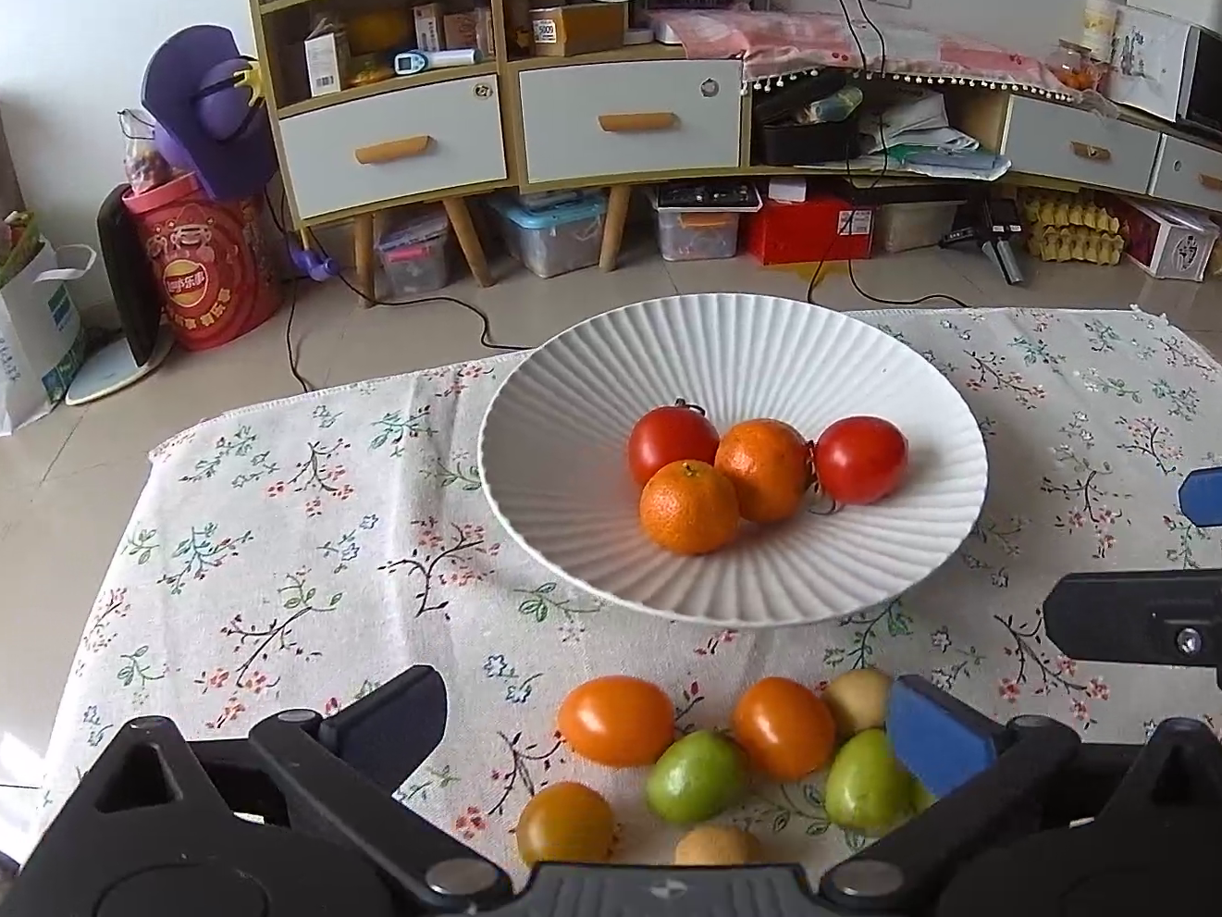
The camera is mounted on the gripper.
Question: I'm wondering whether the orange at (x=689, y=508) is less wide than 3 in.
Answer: yes

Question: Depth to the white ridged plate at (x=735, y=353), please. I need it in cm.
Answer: about 34.0 cm

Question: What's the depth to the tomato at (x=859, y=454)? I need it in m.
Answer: about 0.254 m

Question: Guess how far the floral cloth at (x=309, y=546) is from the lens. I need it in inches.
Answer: about 11.4 in

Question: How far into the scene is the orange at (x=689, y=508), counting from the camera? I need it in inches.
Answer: about 9.6 in

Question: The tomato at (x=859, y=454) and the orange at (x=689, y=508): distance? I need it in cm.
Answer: about 6.9 cm

